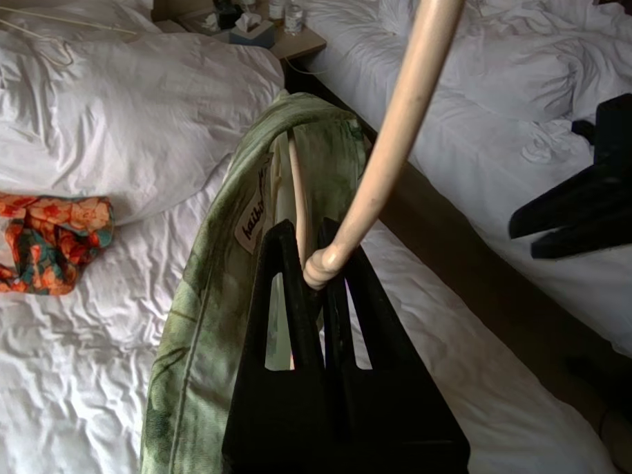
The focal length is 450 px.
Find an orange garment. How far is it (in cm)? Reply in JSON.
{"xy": [16, 242], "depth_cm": 96.3}
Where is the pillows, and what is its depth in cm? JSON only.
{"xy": [54, 103], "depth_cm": 97.9}
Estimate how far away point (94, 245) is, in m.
1.038
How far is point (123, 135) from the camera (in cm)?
104.4
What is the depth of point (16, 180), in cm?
103.6
